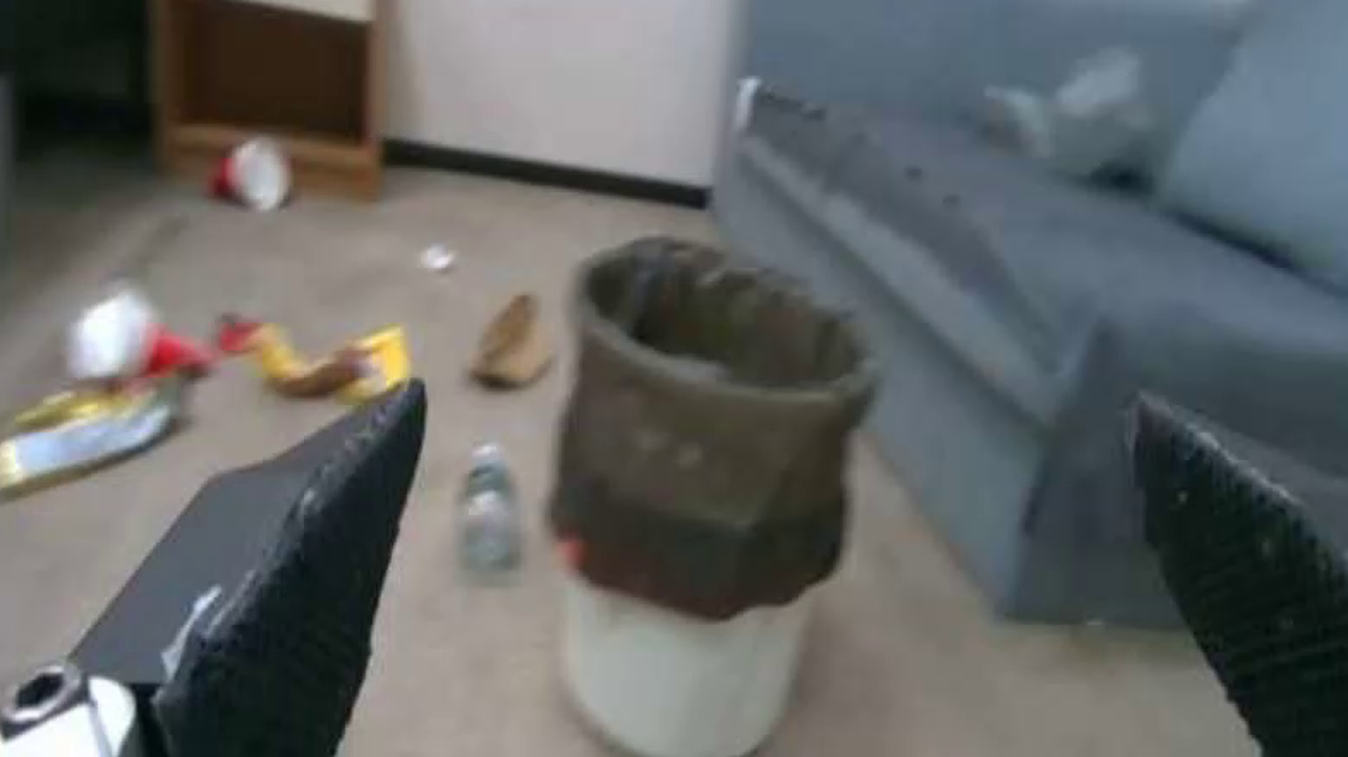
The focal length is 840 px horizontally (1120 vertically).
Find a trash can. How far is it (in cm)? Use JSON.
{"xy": [723, 388], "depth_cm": 52.6}
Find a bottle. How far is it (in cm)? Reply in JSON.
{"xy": [488, 514], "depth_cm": 78.6}
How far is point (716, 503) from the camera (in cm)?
55.5
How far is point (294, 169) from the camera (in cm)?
157.9
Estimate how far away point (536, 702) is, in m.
0.672
